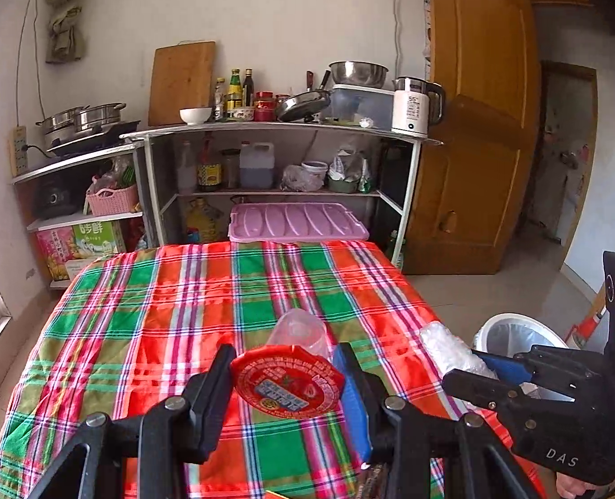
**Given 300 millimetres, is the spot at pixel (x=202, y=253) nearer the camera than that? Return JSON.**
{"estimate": false}

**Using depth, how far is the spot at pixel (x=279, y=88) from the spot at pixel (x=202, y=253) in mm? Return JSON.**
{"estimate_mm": 1083}

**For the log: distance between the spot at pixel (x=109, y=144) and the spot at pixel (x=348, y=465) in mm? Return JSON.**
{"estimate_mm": 1125}

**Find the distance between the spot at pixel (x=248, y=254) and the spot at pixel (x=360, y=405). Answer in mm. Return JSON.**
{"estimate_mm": 405}

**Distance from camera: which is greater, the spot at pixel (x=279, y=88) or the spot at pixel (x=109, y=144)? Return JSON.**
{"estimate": "spot at pixel (x=279, y=88)"}

